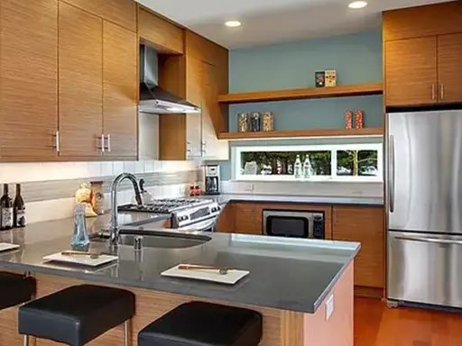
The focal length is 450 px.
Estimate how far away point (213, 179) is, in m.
5.184
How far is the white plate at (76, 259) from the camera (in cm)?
186.4
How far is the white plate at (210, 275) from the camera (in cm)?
160.6
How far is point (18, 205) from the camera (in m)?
2.895
